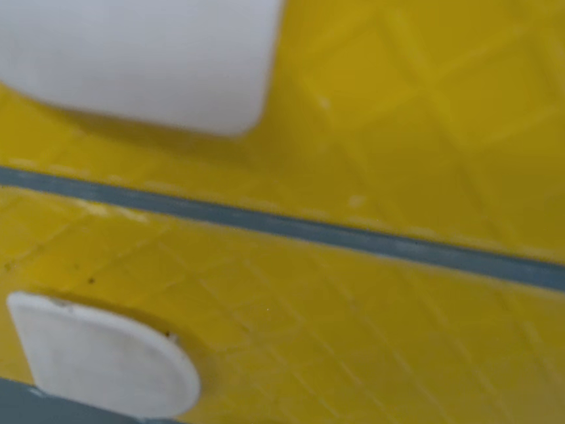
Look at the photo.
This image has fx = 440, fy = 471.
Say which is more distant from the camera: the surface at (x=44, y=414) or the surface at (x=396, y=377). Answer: The surface at (x=44, y=414).
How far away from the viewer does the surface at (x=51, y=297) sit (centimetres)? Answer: Around 8 centimetres.
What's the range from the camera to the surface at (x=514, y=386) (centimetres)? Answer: Around 9 centimetres.
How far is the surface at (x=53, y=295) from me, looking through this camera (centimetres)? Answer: Around 8 centimetres.
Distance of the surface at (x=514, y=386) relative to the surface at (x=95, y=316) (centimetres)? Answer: Around 8 centimetres.
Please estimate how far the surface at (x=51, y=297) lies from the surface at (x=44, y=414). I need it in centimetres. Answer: Around 7 centimetres.
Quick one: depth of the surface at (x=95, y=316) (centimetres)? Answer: Around 8 centimetres.
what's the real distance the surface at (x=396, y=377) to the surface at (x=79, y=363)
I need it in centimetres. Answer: Around 6 centimetres.
